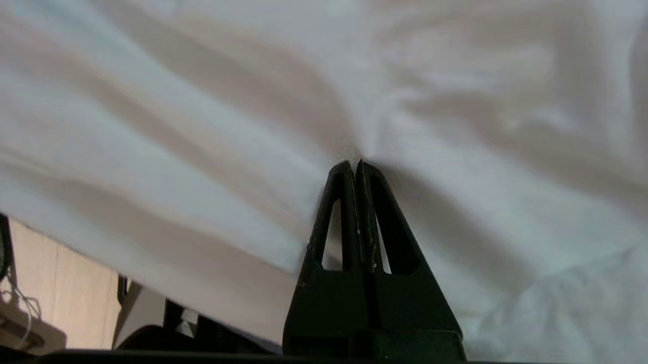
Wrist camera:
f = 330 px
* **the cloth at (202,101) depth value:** 12 centimeters
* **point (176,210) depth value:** 13 centimeters
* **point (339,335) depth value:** 7 centimeters
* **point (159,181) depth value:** 13 centimeters
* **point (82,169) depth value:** 13 centimeters
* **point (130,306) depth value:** 64 centimeters
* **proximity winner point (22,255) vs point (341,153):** point (341,153)
